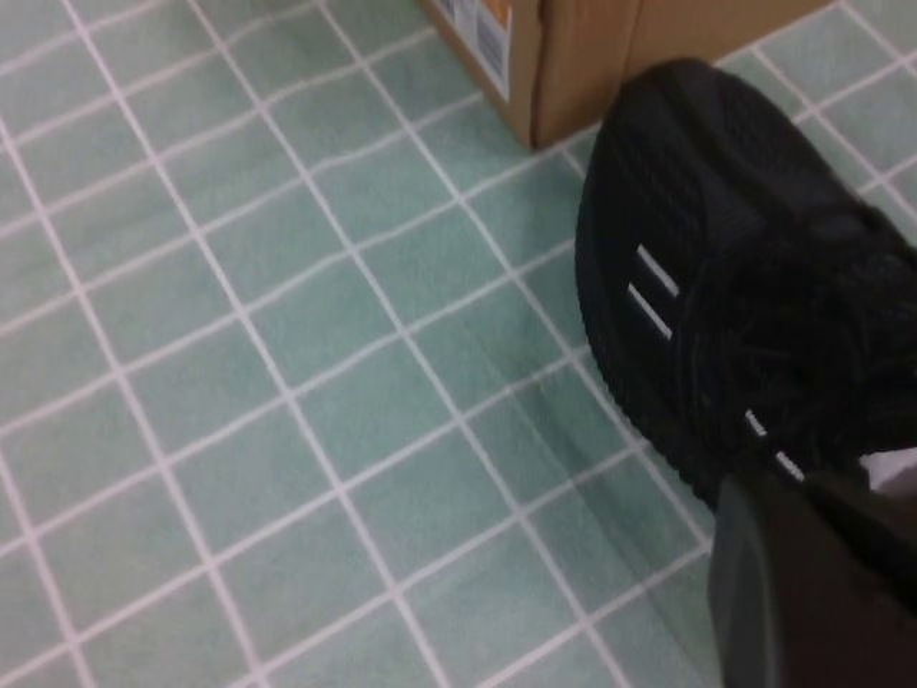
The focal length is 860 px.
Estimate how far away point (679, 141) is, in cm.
28.8
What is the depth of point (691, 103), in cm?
29.5
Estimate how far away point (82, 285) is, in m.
0.328
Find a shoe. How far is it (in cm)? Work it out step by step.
Pixel: (747, 290)
Edge pixels: (617, 402), (853, 193)
Apparent size = √((853 − 617)² + (402 − 193)²) = 315 px
True size ≈ 9.7 cm
Distance from the camera = focal length × true size ÷ apparent size = 860 × 9.7 ÷ 315 = 26.5 cm
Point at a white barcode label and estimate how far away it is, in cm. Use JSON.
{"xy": [482, 22], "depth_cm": 31.7}
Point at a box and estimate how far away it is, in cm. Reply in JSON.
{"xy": [552, 60], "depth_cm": 29.9}
